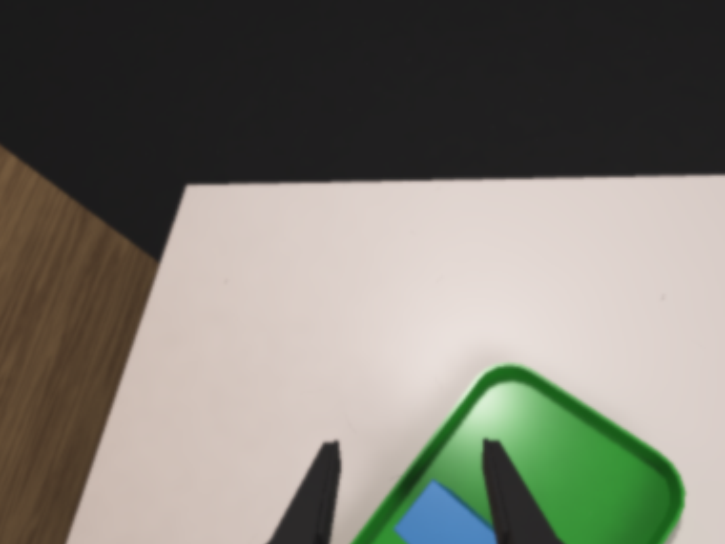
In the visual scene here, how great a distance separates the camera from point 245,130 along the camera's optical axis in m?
1.94

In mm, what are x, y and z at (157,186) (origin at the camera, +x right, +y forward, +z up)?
(-751, 1932, 298)

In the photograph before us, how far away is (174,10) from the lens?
7.931 ft

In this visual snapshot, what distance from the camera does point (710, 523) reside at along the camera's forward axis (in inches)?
10.71

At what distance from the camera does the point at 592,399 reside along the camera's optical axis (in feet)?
1.06

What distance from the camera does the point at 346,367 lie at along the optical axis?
1.270 ft

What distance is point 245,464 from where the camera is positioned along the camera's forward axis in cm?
37.2

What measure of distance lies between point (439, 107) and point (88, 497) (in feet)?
5.24

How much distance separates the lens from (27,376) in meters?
0.56

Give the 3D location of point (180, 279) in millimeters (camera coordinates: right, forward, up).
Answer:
(-168, 474, -11)

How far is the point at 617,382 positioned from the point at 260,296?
294 millimetres

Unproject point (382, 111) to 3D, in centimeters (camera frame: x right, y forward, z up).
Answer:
(7.4, 179.7, 54.0)

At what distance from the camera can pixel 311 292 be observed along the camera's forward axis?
428 millimetres

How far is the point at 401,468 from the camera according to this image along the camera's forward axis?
338 mm
